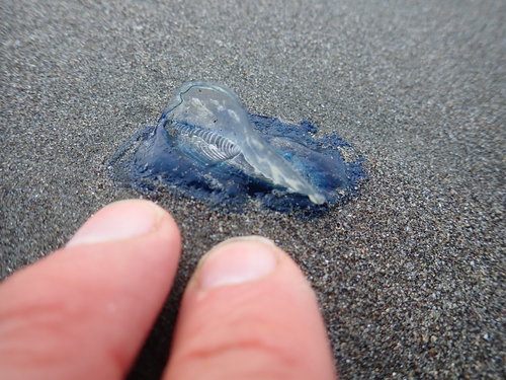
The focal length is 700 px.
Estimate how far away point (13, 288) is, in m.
0.09
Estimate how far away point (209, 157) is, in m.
0.12
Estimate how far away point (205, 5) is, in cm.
15.7
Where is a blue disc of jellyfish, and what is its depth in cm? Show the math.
Location: (236, 155)
Edges: (127, 141), (365, 175)
Span in pixels = √((365 - 127)² + (175 - 141)²) = 240 px
Physical span ≈ 4.1 cm
Distance from the camera = focal length × physical span / span in pixels = 700 × 4.1 / 240 = 12.0 cm
